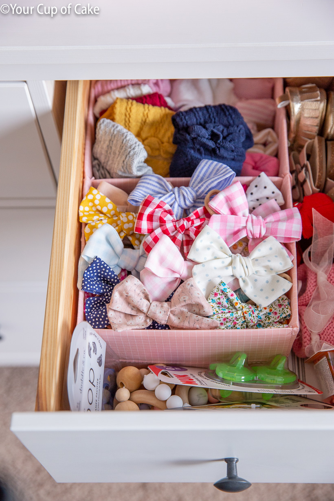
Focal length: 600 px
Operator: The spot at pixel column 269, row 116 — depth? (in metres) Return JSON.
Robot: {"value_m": 0.746}
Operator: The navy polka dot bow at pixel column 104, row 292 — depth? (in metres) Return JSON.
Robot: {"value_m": 0.602}
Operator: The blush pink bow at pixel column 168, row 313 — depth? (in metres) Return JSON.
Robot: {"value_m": 0.583}
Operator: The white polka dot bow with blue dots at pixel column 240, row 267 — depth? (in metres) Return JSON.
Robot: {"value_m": 0.605}
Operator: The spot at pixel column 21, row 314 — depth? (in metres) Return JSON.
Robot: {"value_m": 0.825}
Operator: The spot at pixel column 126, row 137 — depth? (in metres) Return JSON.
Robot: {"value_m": 0.663}
